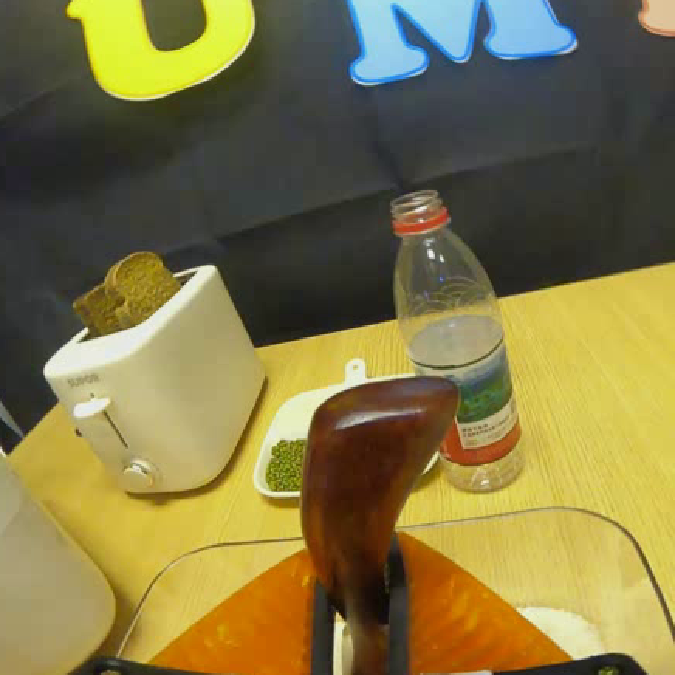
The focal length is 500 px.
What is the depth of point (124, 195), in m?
0.68
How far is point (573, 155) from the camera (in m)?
0.60
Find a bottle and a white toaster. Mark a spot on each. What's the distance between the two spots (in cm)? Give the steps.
Bottle: pixel (446, 301), depth: about 26.4 cm
White toaster: pixel (157, 383), depth: about 35.6 cm
Offset across the image: about 20.9 cm
Depth offset = 35.6 - 26.4 = 9.2 cm
Distance = sqrt(offset across the image^2 + depth offset^2) = sqrt(20.9^2 + 9.2^2) = 22.8 cm
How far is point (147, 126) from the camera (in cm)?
63.0
